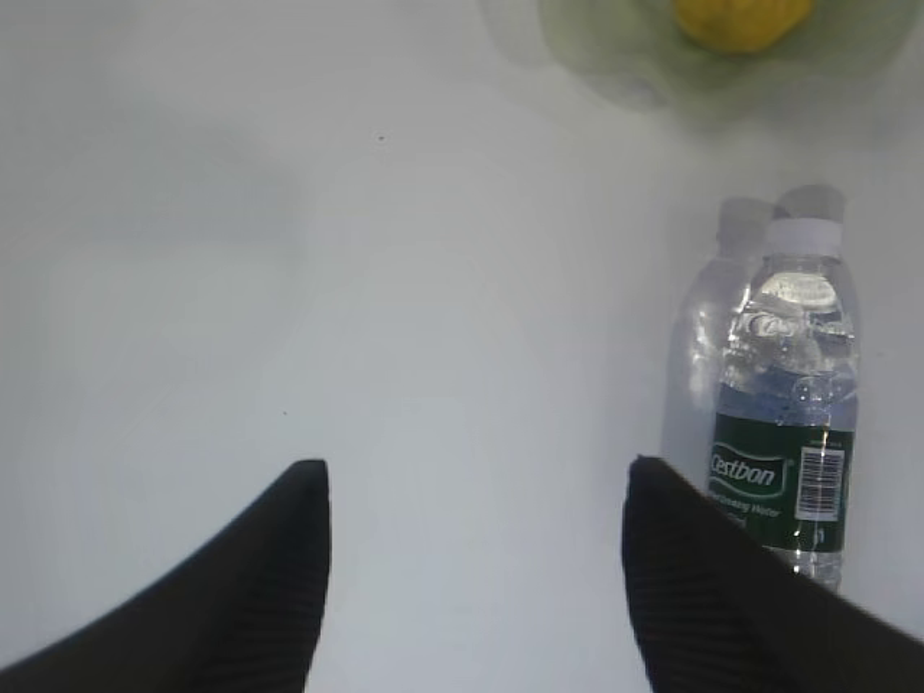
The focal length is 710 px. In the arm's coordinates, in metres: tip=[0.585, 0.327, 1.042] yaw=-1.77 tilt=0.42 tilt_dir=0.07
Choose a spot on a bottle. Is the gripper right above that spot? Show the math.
Bottle: at (781, 458)
Spot straight below the gripper: (525, 401)
Offset right in the picture ~ 0.113 m
Offset up in the picture ~ -0.018 m
Picture right, in the arm's axes = (cos(yaw), sin(yaw)) = (cos(-1.77), sin(-1.77)) = (-0.198, -0.980)
Picture up, in the arm's axes = (-sin(yaw), cos(yaw)) = (0.980, -0.198)
Move = offset right * picture right + offset up * picture up = 0.113 * (-0.198, -0.980) + (-0.018) * (0.980, -0.198) = (-0.040, -0.107) m
Goal = tip + move = (0.585, 0.327) + (-0.040, -0.107) = (0.545, 0.220) m
Length of the move = sqrt((-0.040)**2 + (-0.107)**2) = 0.114 m
Lined up (within 0.02 m)? 0.114 >= 0.02, so no
